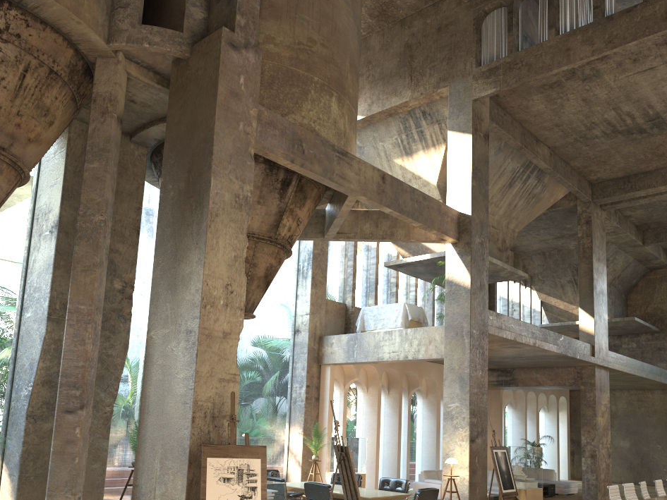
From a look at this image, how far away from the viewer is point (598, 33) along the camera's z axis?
12.1m

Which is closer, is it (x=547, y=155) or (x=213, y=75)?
(x=213, y=75)

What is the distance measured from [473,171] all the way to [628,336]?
16.6m

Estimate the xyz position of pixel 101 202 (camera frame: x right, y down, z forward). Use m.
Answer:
(-2.87, -0.58, 7.84)

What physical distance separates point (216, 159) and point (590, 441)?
47.5 feet

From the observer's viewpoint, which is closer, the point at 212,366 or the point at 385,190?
the point at 212,366

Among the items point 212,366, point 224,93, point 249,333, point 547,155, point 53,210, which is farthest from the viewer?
point 249,333

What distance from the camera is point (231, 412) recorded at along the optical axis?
21.7 feet

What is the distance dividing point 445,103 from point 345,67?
4291 millimetres

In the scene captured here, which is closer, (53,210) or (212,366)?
(212,366)

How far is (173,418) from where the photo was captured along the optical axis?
22.3ft

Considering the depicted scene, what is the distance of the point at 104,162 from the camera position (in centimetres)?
798

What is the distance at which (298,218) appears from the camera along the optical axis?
11.1 metres

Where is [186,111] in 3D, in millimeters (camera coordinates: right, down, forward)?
(-1831, -1715, 8040)

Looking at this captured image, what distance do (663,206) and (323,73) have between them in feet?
48.5

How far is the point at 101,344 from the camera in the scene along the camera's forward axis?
380 inches

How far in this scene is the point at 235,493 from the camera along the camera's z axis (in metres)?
6.17

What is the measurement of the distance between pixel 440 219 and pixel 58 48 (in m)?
7.40

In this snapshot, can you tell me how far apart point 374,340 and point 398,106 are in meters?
5.59

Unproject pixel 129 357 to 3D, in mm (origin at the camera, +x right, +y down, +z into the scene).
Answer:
(-15178, 8012, 45629)

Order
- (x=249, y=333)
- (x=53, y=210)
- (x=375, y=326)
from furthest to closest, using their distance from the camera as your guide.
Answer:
(x=249, y=333) > (x=375, y=326) > (x=53, y=210)

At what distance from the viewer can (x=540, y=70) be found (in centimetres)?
1275

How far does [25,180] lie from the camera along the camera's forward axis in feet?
28.2
